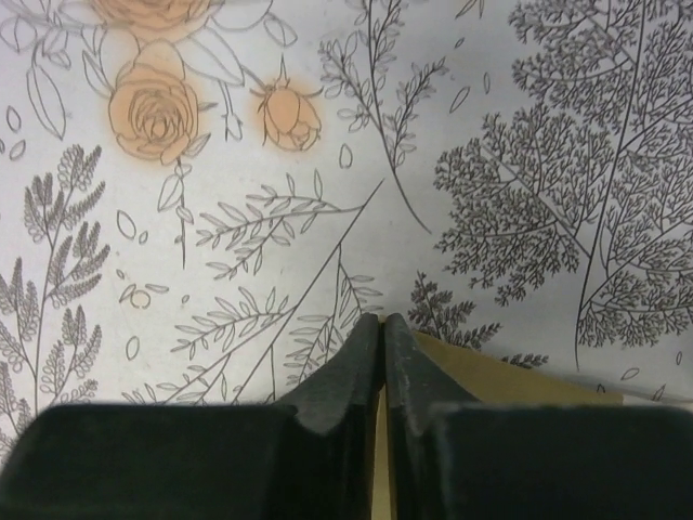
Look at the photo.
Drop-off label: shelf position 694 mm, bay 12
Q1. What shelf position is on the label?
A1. 694 mm

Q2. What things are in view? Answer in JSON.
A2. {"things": ["floral patterned cloth", "dark gripper fingers", "flat yellowish-brown item"]}

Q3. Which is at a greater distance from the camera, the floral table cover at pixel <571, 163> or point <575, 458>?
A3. floral table cover at pixel <571, 163>

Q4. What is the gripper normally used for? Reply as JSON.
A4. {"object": "gripper", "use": "grasping and holding objects"}

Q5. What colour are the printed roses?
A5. The printed roses are orange.

